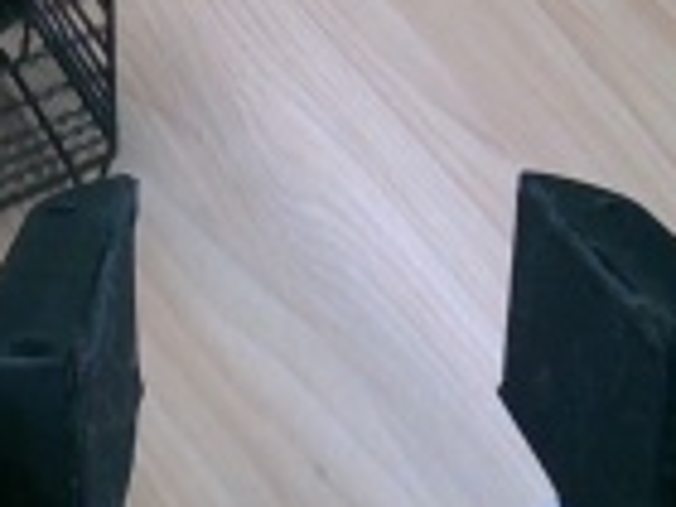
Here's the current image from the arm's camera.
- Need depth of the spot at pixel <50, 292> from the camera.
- 3.1 inches
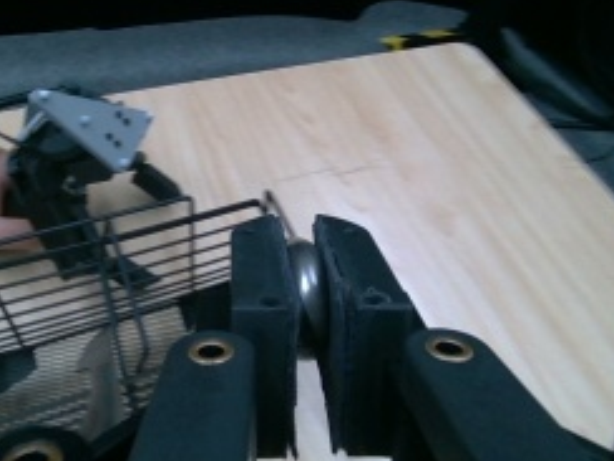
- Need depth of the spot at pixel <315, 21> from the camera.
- 65.6 inches
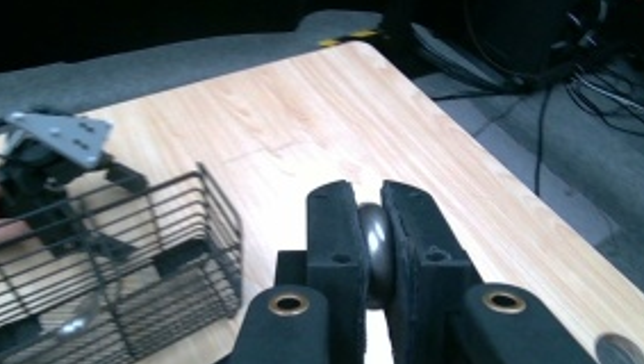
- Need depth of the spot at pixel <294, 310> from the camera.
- 2.7 inches
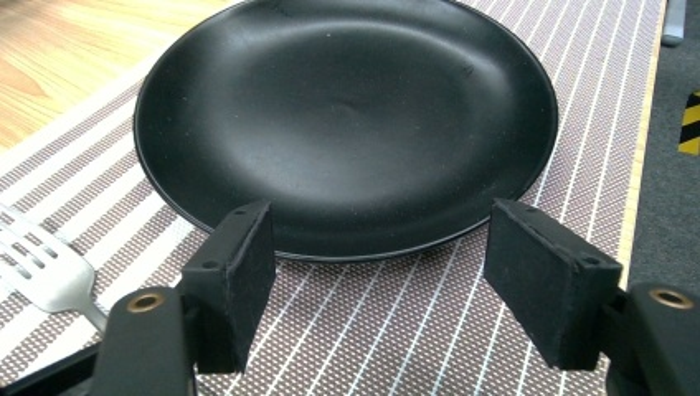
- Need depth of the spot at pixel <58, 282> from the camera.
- 5.9 inches
